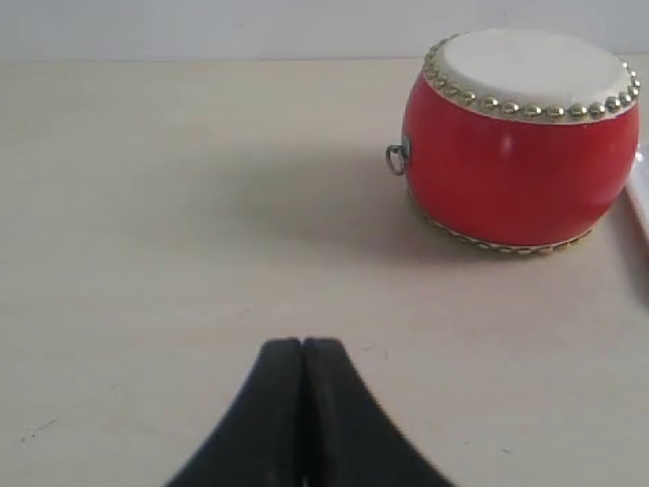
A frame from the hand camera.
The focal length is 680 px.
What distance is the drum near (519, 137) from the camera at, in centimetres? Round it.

37 cm

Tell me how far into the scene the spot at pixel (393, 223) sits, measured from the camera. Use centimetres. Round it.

45 cm

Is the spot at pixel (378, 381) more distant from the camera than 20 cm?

yes

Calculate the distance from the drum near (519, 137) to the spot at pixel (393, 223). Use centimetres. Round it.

11 cm

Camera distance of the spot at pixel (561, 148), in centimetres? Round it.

37 cm

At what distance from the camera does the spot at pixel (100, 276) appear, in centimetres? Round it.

39 cm

